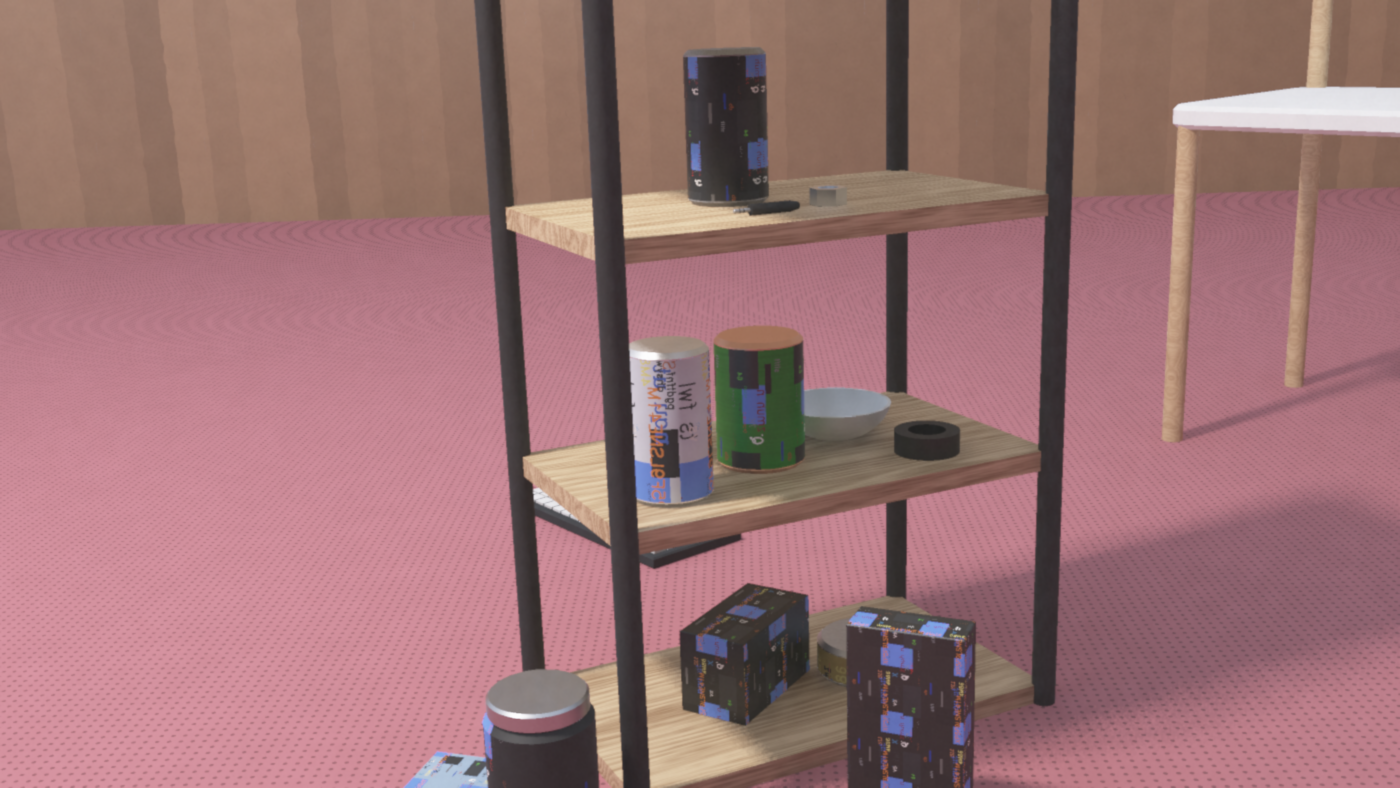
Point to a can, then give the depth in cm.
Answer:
[672, 420], 107.8 cm

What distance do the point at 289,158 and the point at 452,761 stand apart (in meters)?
3.663

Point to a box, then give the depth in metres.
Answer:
[744,653], 1.190 metres

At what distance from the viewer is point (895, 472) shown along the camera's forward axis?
116.4 centimetres

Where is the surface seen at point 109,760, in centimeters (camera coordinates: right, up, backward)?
(-50.5, -31.4, -122.3)

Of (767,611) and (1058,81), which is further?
(767,611)

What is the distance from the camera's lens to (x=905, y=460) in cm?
119.3

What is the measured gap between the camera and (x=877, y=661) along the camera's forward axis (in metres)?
1.047

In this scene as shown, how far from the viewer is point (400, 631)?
146.1cm

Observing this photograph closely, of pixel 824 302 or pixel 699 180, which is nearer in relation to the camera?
pixel 699 180

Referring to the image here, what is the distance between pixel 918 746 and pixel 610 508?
11.30 inches

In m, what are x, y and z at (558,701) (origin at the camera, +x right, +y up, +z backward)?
(-0.100, -0.217, -1.009)

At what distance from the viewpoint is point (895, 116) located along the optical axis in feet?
4.373

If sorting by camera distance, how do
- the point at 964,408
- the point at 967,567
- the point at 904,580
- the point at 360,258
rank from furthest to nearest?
the point at 360,258, the point at 964,408, the point at 967,567, the point at 904,580

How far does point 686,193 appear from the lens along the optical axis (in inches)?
48.54

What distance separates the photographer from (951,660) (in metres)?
1.024

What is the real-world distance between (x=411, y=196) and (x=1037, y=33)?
1998 millimetres

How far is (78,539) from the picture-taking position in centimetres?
175.8

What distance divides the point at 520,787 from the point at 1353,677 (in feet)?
2.538
